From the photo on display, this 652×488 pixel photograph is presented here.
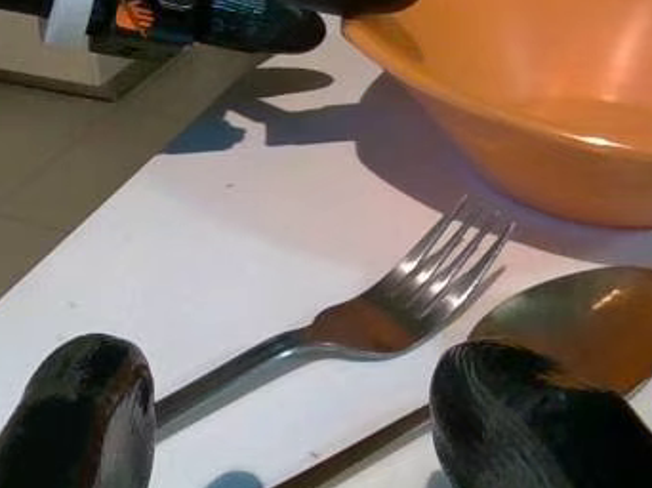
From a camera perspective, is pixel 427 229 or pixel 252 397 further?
pixel 427 229

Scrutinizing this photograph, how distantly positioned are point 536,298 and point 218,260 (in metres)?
0.093

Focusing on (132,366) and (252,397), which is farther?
(252,397)

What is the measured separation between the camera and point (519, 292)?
22.5cm

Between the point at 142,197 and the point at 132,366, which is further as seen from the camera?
the point at 142,197

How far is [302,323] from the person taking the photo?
8.39 inches

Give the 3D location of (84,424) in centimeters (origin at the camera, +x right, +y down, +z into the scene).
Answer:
(-2.5, 1.8, 7.6)

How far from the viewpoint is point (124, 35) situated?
0.235 m

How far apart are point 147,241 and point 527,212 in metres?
0.122

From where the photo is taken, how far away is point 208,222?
0.831 ft

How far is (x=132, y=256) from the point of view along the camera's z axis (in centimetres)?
23.8

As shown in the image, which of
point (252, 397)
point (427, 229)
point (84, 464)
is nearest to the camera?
point (84, 464)

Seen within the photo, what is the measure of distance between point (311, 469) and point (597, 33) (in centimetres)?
22.7

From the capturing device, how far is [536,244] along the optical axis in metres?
0.243

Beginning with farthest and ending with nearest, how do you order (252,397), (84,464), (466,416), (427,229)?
1. (427,229)
2. (252,397)
3. (466,416)
4. (84,464)

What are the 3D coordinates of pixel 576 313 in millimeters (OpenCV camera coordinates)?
(63, 18, 203)

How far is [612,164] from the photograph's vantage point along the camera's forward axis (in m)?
0.201

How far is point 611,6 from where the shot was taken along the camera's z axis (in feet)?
1.055

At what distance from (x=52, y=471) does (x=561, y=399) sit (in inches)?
1.98

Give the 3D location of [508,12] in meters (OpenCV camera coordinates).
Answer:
(0.070, -0.090, 0.320)

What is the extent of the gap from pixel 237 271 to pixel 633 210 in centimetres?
11.5

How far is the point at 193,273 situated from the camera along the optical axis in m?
0.232
